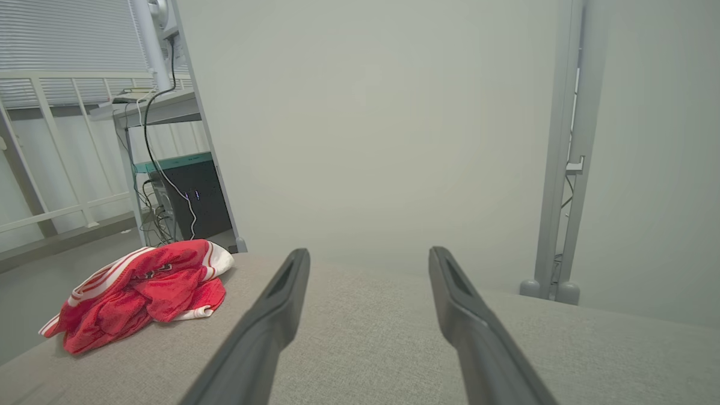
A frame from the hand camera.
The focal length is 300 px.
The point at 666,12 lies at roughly 39.6 centimetres from the camera.
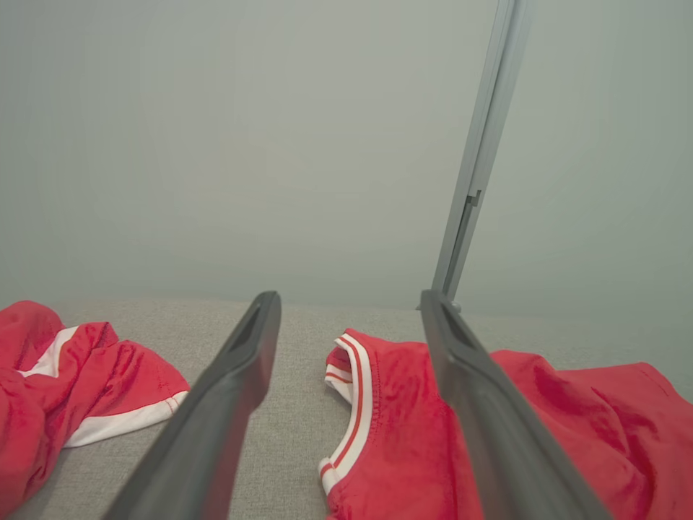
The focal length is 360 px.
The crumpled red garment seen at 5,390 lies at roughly 20.0 centimetres from the camera.
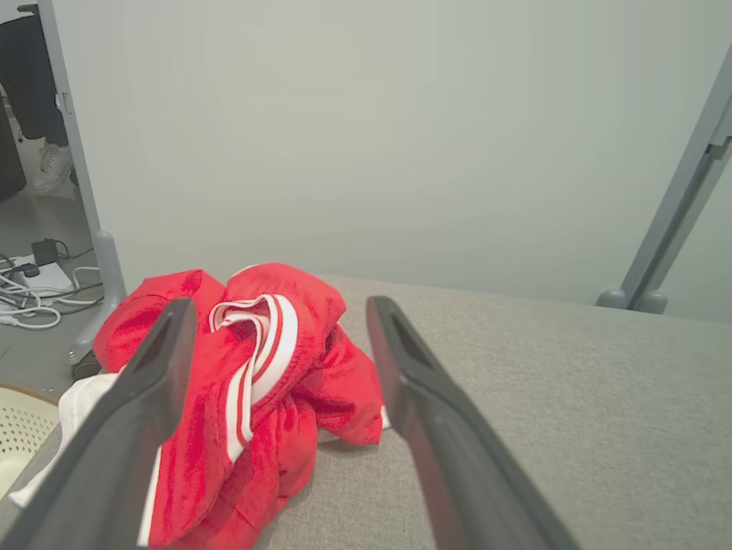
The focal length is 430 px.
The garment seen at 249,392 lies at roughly 21.7 centimetres from the camera.
